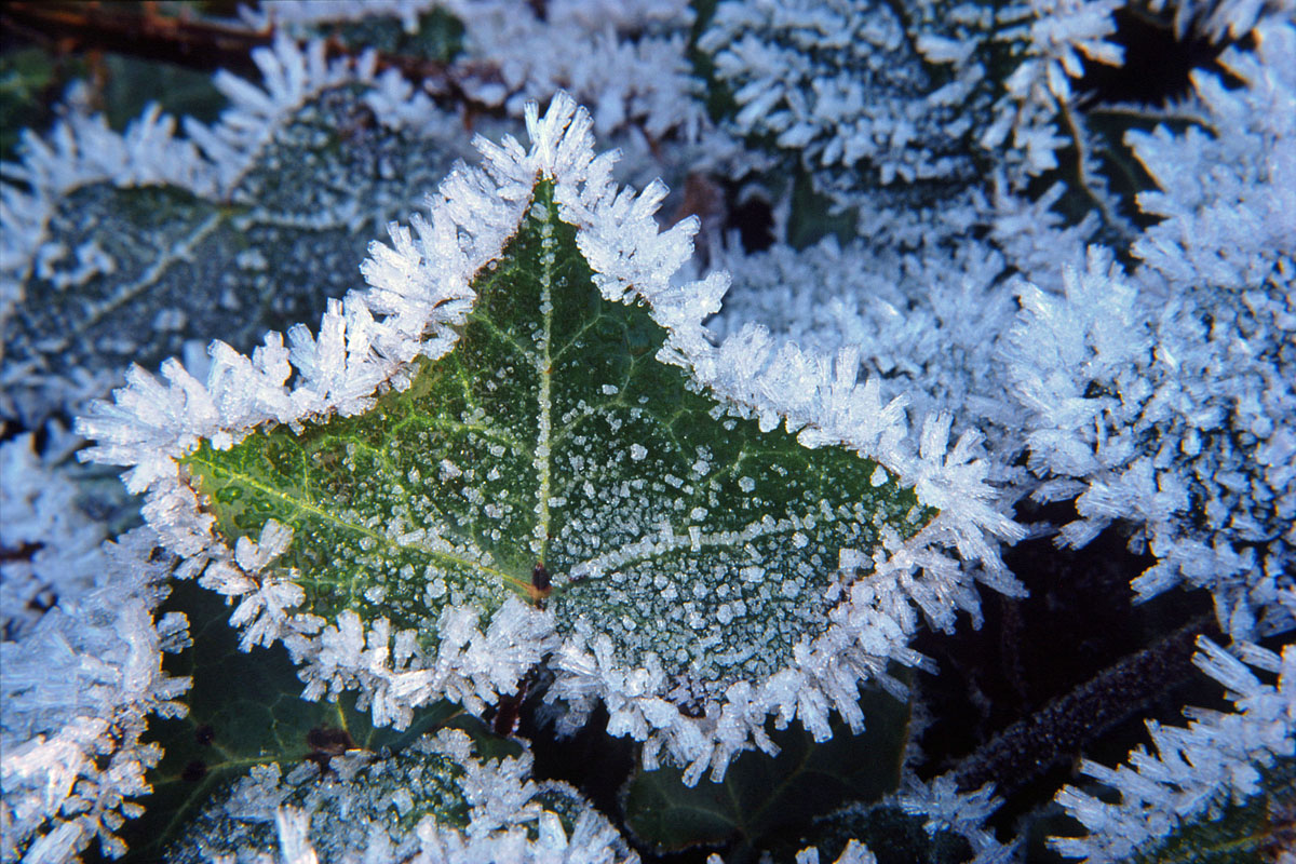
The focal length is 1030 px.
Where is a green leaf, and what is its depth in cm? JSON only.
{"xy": [562, 486], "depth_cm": 7.2}
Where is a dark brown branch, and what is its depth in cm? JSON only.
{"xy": [1082, 713], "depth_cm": 7.7}
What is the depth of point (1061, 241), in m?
0.087
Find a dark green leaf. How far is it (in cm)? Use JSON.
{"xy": [772, 786], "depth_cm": 7.8}
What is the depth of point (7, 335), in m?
0.104
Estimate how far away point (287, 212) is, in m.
0.100
